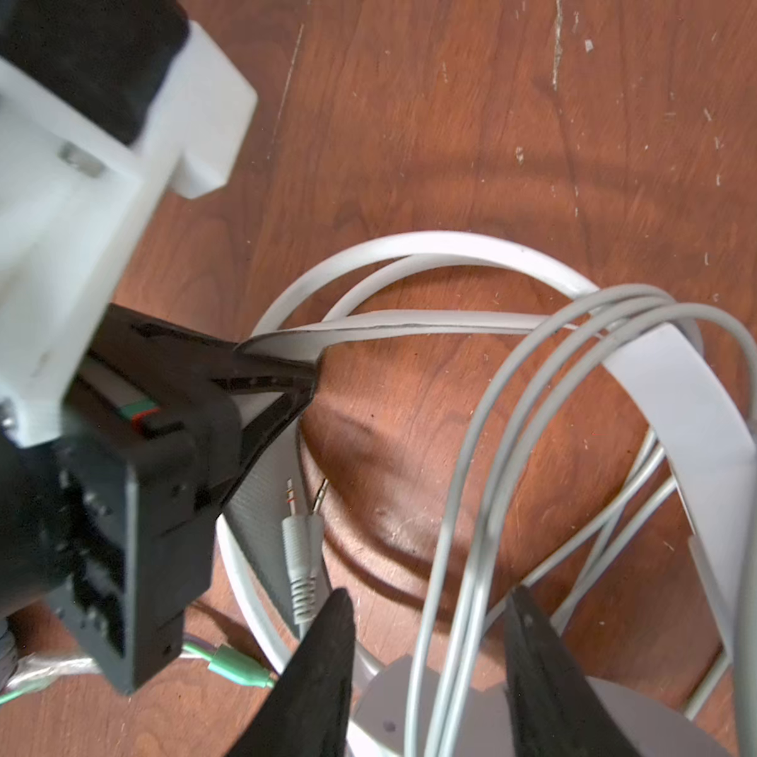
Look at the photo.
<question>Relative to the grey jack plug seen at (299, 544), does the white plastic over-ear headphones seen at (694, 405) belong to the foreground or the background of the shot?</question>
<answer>The foreground</answer>
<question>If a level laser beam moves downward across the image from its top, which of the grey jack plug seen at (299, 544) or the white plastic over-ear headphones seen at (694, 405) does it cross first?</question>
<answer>The white plastic over-ear headphones</answer>
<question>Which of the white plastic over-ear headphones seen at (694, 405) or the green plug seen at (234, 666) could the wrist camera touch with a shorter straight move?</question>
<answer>The white plastic over-ear headphones</answer>
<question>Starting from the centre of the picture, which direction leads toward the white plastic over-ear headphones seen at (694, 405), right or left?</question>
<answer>Right</answer>
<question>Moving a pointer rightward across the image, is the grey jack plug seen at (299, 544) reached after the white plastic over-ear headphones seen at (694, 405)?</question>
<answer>No</answer>
